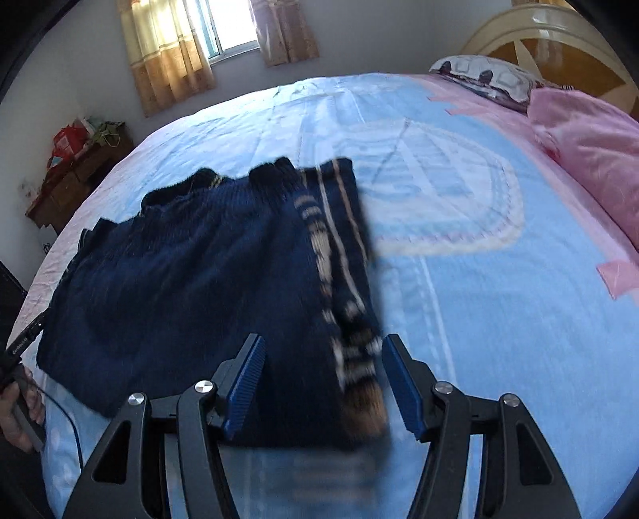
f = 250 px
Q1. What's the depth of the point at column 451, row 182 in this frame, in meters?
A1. 0.243

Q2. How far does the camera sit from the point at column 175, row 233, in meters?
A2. 0.237

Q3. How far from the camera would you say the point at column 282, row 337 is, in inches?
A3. 5.5

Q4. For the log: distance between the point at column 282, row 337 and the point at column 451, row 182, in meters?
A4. 0.249

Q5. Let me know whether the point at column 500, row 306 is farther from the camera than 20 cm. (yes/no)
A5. no

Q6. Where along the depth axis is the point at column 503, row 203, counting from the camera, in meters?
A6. 0.211

